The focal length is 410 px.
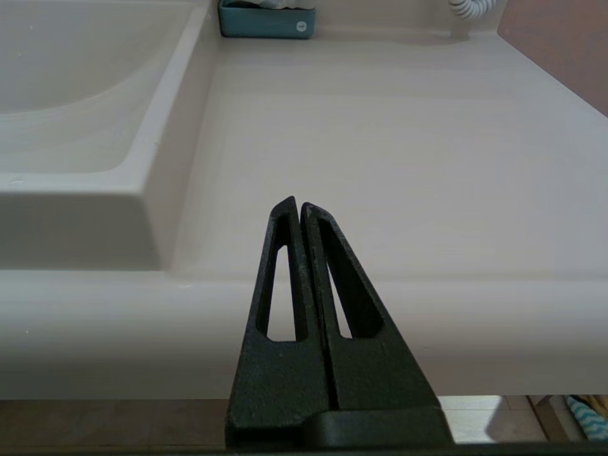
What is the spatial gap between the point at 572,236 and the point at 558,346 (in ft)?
0.268

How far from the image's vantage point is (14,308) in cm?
18.4

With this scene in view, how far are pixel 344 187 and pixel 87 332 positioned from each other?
179 millimetres

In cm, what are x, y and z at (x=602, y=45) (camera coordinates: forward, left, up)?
(61.0, -42.5, 26.1)

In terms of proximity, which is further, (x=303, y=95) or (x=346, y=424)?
(x=303, y=95)

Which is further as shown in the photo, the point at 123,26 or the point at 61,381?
the point at 123,26

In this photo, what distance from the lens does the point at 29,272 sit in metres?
0.199

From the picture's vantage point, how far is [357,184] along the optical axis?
0.936 ft

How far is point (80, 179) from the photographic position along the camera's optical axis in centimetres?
18.2

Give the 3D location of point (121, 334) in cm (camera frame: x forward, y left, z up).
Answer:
(18.7, 8.7, -5.1)

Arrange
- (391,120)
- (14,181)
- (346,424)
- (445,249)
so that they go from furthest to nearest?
(391,120) > (445,249) > (14,181) > (346,424)

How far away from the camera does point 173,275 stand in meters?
0.208

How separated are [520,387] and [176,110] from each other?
262mm

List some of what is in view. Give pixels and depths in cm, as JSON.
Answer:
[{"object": "basin", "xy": [25, 94], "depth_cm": 42.3}]

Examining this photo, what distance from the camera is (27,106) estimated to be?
0.428 metres

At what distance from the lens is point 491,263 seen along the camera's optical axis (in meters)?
0.240

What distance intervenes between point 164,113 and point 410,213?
166 mm

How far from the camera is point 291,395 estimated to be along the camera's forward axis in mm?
69
